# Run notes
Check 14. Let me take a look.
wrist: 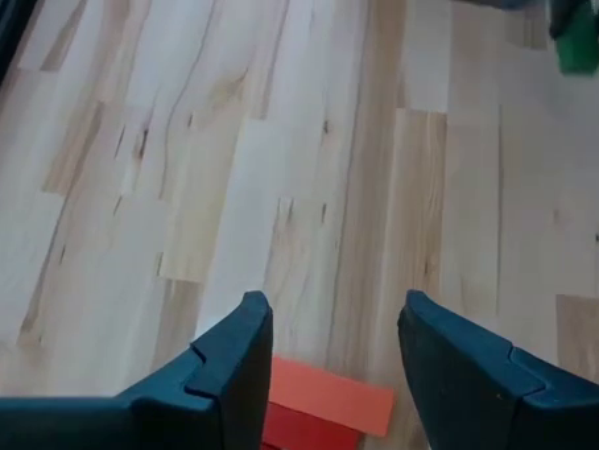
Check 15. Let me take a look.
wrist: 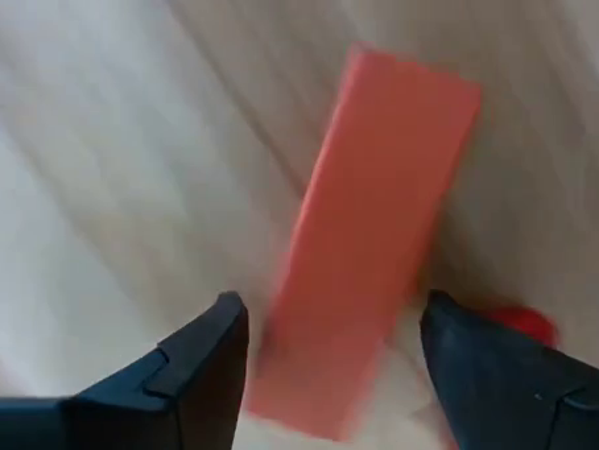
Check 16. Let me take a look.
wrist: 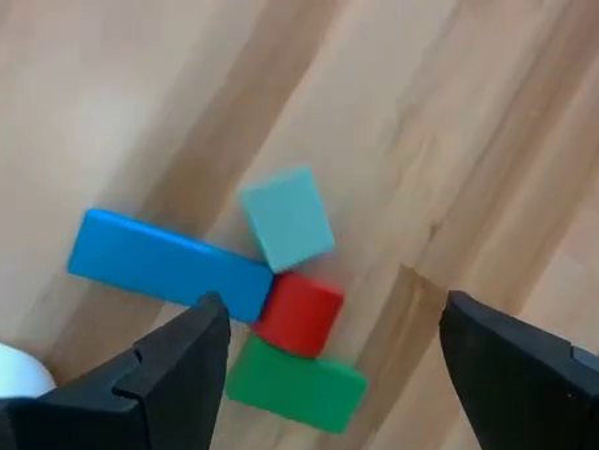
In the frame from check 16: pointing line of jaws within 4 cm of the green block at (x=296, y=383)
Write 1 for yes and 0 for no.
0
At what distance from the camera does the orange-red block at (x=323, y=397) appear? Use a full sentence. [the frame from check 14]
By my estimate, the orange-red block at (x=323, y=397) is 28.3 cm from the camera.
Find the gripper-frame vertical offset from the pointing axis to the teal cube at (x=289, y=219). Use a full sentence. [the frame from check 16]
The gripper's vertical error to the teal cube at (x=289, y=219), expressed in its own frame, is 0.4 cm up.
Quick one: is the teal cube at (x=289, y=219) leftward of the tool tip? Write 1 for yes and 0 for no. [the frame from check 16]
1
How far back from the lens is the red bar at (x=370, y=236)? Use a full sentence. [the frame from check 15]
The range from the camera to the red bar at (x=370, y=236) is 9.9 cm.
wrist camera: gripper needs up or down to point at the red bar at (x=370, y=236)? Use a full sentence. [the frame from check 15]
In the wrist camera image, pointing straight at the red bar at (x=370, y=236) requires the gripper to move up.
